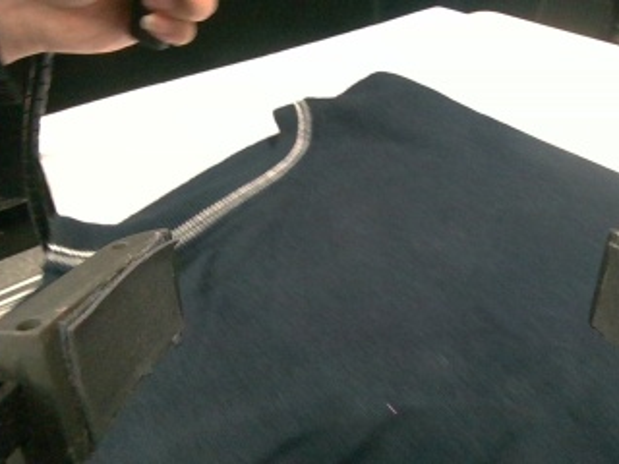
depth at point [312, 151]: 12 inches.
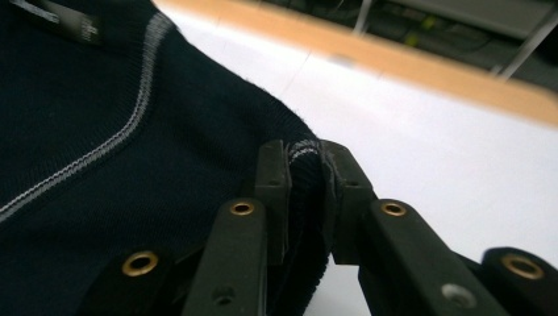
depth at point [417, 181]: 9 inches.
